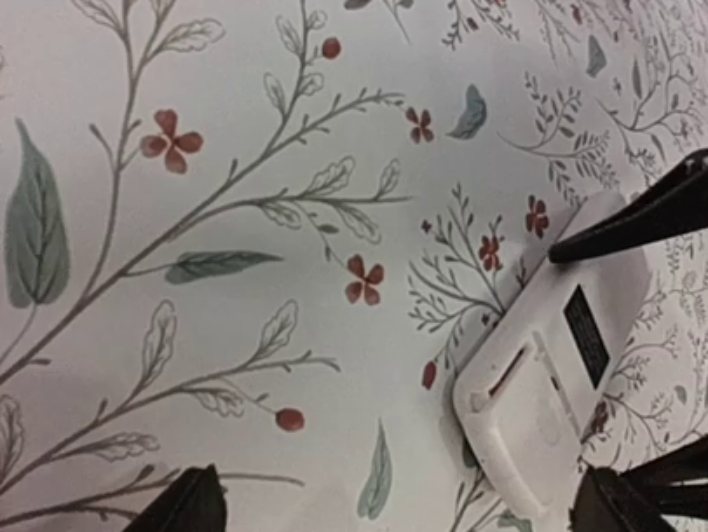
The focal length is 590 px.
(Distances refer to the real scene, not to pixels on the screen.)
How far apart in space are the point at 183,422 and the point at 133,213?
0.045m

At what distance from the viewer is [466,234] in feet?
0.620

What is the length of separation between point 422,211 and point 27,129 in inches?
4.44

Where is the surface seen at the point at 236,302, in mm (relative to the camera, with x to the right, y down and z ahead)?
(-26, 8, 132)

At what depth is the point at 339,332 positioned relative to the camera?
150 millimetres

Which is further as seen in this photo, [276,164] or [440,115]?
[440,115]

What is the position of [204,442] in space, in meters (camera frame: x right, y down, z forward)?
(-0.032, 0.038, 0.123)

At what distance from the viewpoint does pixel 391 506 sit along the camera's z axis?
6.14 inches

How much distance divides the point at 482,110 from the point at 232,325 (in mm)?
122

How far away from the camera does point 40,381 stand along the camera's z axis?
0.333ft

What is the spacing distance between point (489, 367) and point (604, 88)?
191 mm

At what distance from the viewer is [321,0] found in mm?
156

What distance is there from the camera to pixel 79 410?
4.16 inches

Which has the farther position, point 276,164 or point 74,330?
point 276,164

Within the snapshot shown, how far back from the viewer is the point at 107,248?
113mm

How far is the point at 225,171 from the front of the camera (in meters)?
0.133

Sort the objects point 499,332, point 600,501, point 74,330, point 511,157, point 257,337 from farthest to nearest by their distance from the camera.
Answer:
point 511,157 > point 499,332 > point 257,337 > point 74,330 > point 600,501

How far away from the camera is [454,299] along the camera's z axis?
181 millimetres

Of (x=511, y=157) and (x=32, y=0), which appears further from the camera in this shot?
(x=511, y=157)

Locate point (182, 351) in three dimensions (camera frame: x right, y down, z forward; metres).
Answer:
(-0.036, 0.018, 0.122)

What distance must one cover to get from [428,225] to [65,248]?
106mm

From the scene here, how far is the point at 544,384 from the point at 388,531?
2.62 inches

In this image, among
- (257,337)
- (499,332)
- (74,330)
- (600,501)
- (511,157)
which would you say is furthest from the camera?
(511,157)
